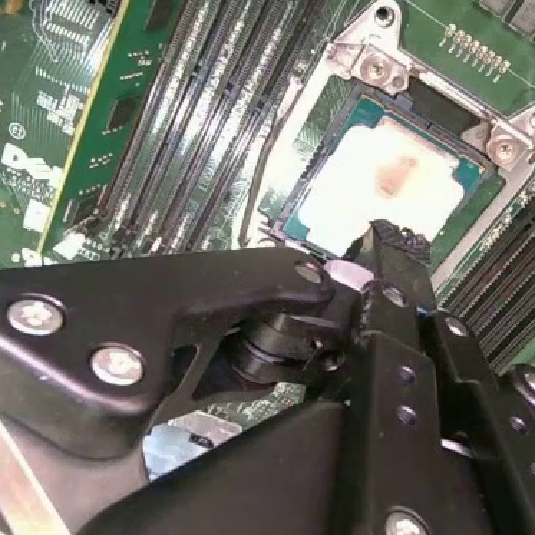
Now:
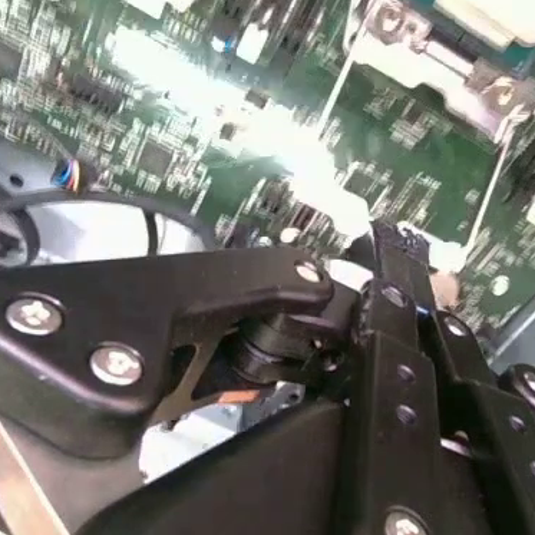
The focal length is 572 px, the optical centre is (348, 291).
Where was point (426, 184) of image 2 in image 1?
hidden
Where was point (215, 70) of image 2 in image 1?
hidden
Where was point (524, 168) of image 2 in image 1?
hidden
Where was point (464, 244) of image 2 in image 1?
hidden
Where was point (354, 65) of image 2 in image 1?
hidden
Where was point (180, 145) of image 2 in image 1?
hidden
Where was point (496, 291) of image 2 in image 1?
hidden
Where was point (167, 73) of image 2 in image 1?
hidden
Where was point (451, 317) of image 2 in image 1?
on the gripper
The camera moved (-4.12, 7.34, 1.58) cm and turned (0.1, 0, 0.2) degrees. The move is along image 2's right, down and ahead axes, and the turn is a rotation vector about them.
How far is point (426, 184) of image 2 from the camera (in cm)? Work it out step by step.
Match in image 1: hidden, so can't triangulate
Depth by eye: about 21.8 cm
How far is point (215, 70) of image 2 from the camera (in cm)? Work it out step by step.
Match in image 1: hidden, so can't triangulate
Depth by eye: about 19.6 cm
